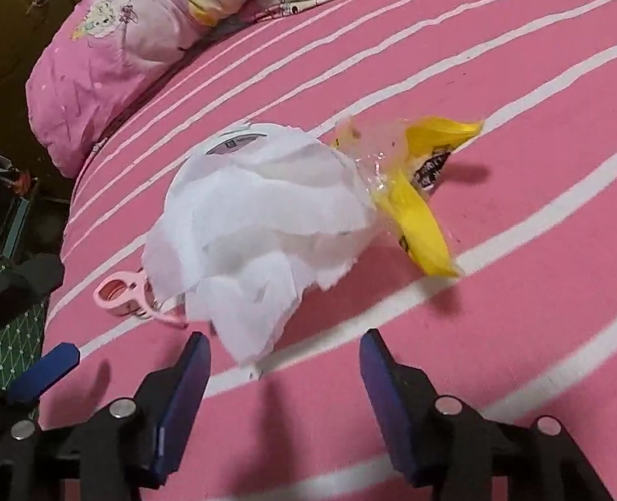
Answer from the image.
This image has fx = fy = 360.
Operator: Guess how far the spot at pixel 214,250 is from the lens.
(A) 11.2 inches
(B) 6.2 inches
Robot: B
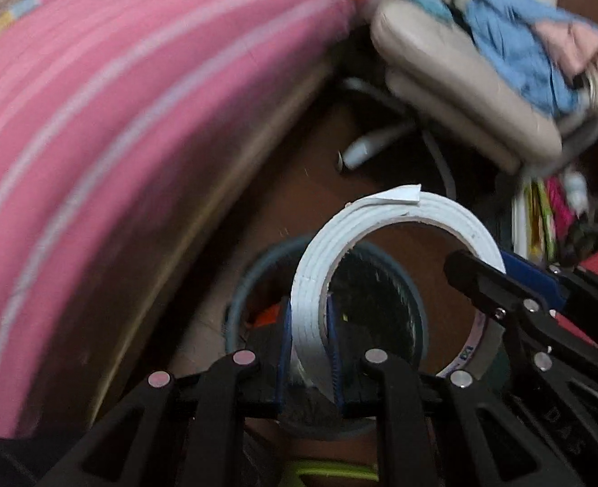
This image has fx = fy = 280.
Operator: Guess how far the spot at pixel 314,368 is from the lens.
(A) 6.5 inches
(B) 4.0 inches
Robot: B
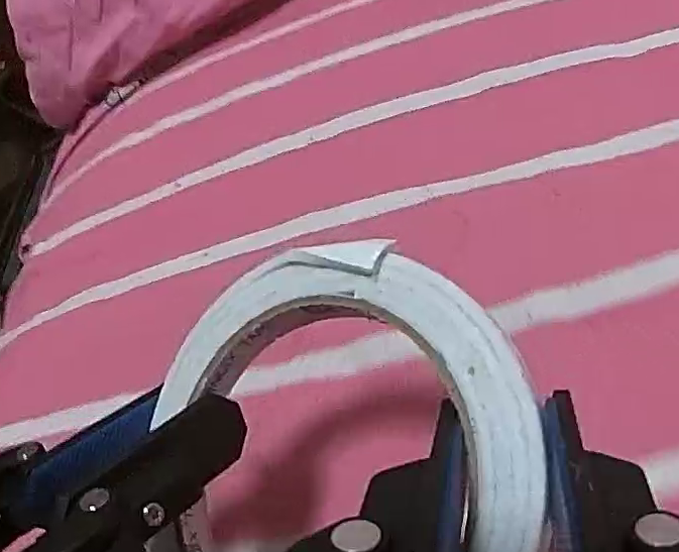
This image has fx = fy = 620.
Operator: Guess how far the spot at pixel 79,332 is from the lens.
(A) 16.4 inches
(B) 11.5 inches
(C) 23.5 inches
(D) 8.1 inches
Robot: B
